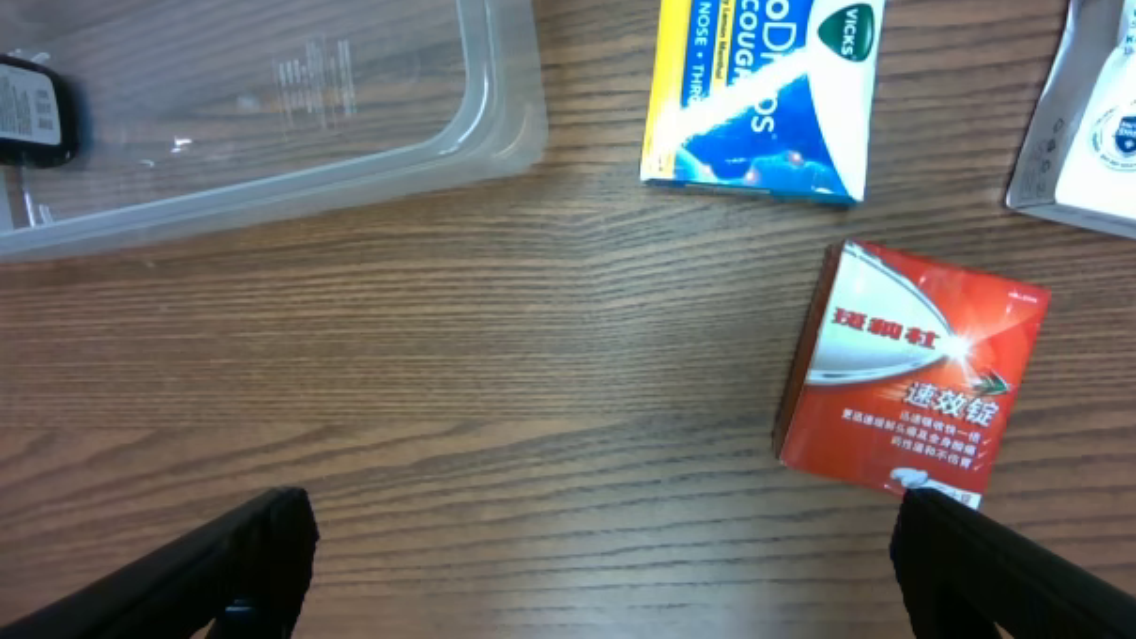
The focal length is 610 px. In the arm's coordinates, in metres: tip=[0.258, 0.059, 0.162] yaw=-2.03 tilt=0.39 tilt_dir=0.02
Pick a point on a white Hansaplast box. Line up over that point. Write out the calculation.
White Hansaplast box: pixel (1108, 175)
Where the gripper would land: (672, 346)
Gap right in the image: about 0.140 m
Gap up in the image: about 0.066 m
Image right, in the arm's axes = (cos(yaw), sin(yaw)) = (cos(-2.03), sin(-2.03)) = (-0.443, -0.896)
Image up, in the arm's axes = (-sin(yaw), cos(yaw)) = (0.896, -0.443)
Move = gap right * image right + gap up * image up = 0.140 * (-0.443, -0.896) + 0.066 * (0.896, -0.443) = (-0.003, -0.155) m
Goal = tip + move = (0.258, 0.059) + (-0.003, -0.155) = (0.255, -0.096) m
Length of the move = sqrt((-0.003)^2 + (-0.155)^2) = 0.155 m
Lined up before the move (within 0.02 m)? 0.155 >= 0.02, so no
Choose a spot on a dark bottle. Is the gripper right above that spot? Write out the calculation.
Dark bottle: pixel (40, 113)
Where the gripper would land: (672, 346)
Gap right in the image: about -0.310 m
Gap up in the image: about 0.108 m
Image right, in the arm's axes = (cos(yaw), sin(yaw)) = (cos(-2.03), sin(-2.03)) = (-0.443, -0.896)
Image up, in the arm's axes = (-sin(yaw), cos(yaw)) = (0.896, -0.443)
Move = gap right * image right + gap up * image up = -0.310 * (-0.443, -0.896) + 0.108 * (0.896, -0.443) = (0.234, 0.230) m
Goal = tip + move = (0.258, 0.059) + (0.234, 0.230) = (0.492, 0.289) m
Length of the move = sqrt(0.234^2 + 0.230^2) = 0.328 m
Lined up (within 0.02 m)? 0.328 >= 0.02, so no
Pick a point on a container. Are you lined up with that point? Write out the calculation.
Container: pixel (297, 87)
Where the gripper would land: (672, 346)
Gap right in the image: about -0.182 m
Gap up in the image: about 0.120 m
Image right, in the arm's axes = (cos(yaw), sin(yaw)) = (cos(-2.03), sin(-2.03)) = (-0.443, -0.896)
Image up, in the arm's axes = (-sin(yaw), cos(yaw)) = (0.896, -0.443)
Move = gap right * image right + gap up * image up = -0.182 * (-0.443, -0.896) + 0.120 * (0.896, -0.443) = (0.188, 0.110) m
Goal = tip + move = (0.258, 0.059) + (0.188, 0.110) = (0.446, 0.169) m
Length of the move = sqrt(0.188^2 + 0.110^2) = 0.218 m
Lined up (within 0.02 m)? 0.218 >= 0.02, so no
